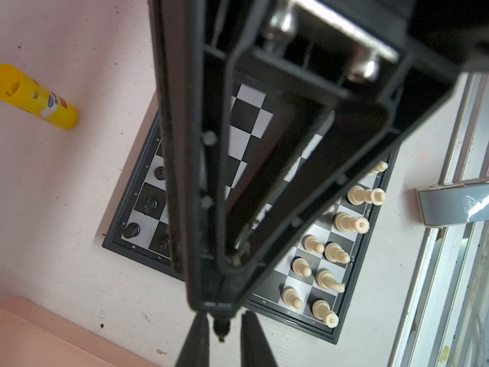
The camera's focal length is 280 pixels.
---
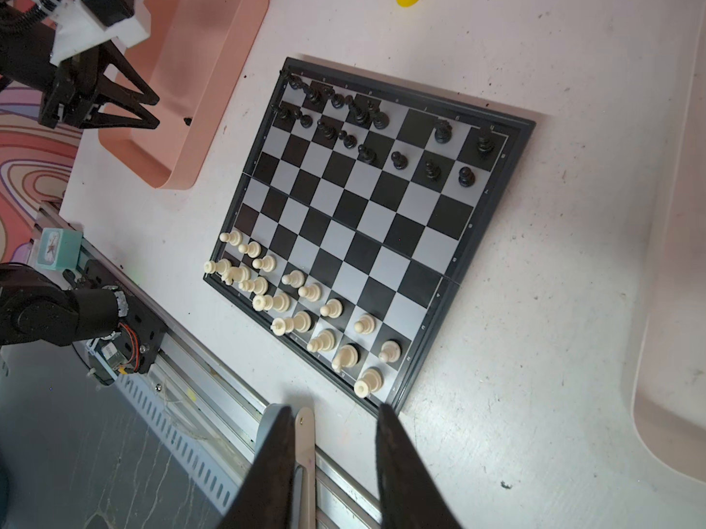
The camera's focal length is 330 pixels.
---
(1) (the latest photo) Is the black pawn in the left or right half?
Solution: Right.
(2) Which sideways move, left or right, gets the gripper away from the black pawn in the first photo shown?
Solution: Right.
